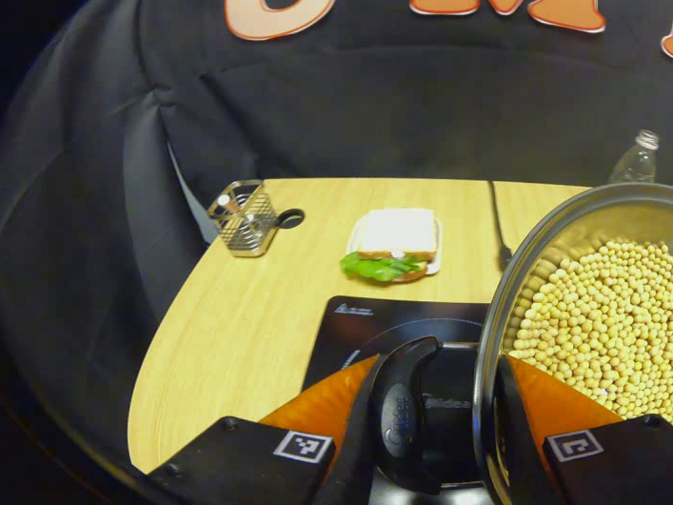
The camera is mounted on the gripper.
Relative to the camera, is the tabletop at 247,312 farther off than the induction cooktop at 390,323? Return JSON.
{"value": true}
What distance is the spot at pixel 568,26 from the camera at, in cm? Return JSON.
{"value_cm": 23.8}
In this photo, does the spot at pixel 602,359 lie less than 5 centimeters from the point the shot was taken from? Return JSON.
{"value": false}
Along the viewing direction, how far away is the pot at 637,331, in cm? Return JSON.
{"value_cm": 12.0}
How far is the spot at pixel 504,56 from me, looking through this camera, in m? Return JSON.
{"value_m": 0.339}
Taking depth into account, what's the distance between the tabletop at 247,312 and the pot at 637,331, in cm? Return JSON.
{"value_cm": 43.5}
